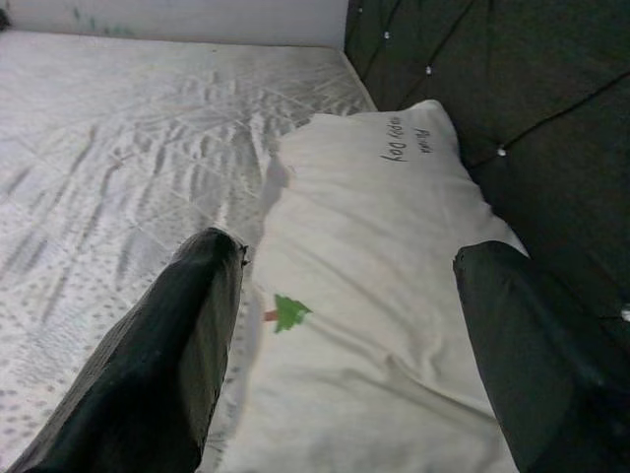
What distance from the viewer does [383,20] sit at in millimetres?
999

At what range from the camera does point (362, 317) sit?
362 millimetres

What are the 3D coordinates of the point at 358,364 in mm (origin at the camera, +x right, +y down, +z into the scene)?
(36, 109, 338)

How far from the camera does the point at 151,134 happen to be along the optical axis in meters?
0.87

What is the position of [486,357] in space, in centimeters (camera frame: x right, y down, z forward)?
(3.8, 2.7, 8.9)

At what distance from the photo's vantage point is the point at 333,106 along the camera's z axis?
3.457 ft

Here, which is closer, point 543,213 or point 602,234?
point 602,234

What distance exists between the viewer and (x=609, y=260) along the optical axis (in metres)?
0.40

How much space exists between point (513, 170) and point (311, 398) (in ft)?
1.32

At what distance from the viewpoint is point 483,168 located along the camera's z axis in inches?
24.00

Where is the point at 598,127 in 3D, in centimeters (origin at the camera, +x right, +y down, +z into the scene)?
(28.7, -10.8, 41.0)

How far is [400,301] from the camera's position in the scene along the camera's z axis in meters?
0.37

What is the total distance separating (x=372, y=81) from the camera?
109.8 centimetres

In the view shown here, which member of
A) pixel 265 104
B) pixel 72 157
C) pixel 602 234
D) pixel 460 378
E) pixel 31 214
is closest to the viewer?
pixel 460 378

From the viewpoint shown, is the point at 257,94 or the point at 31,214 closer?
the point at 31,214

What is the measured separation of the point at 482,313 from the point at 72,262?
62.5 cm

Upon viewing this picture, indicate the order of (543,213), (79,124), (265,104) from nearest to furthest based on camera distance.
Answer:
1. (543,213)
2. (79,124)
3. (265,104)

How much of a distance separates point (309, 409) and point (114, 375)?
31.0cm

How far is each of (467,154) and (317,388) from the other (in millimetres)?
473

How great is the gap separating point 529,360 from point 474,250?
32mm

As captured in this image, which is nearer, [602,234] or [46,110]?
[602,234]

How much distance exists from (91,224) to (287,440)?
49.2 cm

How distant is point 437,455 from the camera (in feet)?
1.02
